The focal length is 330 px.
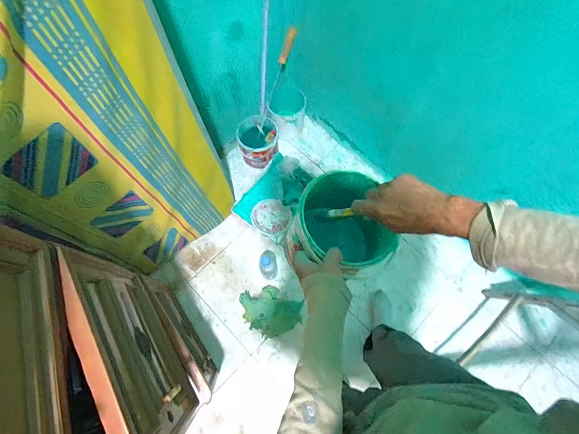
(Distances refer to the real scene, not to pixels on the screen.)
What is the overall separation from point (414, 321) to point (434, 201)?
3.527 feet

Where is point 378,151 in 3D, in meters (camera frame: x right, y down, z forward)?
(0.414, -0.305, 1.539)

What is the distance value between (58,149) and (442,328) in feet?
4.77

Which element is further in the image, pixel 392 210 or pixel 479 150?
pixel 479 150

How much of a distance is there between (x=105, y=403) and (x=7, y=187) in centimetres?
56.7

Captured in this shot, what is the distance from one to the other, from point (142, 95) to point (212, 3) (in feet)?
1.72

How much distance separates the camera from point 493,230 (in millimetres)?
372

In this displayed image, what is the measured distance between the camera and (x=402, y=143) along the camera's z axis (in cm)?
141.8

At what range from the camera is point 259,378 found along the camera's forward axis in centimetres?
129.5

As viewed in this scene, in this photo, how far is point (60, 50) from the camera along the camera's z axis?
61.0 cm

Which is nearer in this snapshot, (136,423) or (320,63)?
(136,423)

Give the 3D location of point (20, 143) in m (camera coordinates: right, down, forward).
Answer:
(-0.567, -0.156, 0.677)

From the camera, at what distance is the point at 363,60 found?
4.277 ft

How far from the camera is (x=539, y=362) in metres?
1.30

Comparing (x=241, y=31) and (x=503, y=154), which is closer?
(x=503, y=154)

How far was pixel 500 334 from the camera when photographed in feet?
4.38

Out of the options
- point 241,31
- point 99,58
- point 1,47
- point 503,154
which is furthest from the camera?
point 241,31

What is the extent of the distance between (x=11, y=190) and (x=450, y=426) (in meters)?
0.94

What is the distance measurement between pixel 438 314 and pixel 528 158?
71.4cm

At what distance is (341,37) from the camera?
1280 millimetres

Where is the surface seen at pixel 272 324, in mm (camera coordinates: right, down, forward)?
(-70, 436, 1322)

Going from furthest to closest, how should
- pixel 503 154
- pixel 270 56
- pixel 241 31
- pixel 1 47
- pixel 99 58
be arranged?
pixel 270 56
pixel 241 31
pixel 503 154
pixel 99 58
pixel 1 47

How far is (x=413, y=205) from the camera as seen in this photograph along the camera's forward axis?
1.471 feet
